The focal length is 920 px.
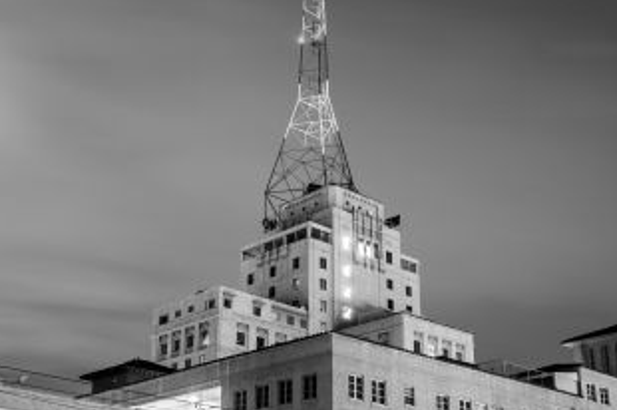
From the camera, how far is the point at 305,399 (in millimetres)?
62471

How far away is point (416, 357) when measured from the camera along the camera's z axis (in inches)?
2665

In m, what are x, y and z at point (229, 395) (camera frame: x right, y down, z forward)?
(-5.93, 14.40, 68.89)

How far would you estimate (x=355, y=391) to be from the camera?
6223cm

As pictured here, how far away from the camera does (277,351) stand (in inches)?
2615

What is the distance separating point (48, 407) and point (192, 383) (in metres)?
29.0

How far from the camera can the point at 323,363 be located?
62305mm

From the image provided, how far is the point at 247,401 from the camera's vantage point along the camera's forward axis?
220 feet

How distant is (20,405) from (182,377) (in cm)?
3142

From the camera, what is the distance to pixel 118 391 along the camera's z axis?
79.6 m

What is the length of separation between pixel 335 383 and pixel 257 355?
8917mm

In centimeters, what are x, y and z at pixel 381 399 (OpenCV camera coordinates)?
(502, 1353, 6377)

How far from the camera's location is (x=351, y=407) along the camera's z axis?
61354 mm

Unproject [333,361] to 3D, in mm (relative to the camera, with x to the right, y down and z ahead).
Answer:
(1659, 10578, 61700)

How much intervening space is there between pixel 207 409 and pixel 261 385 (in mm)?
7193

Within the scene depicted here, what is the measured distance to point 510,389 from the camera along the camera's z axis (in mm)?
74373
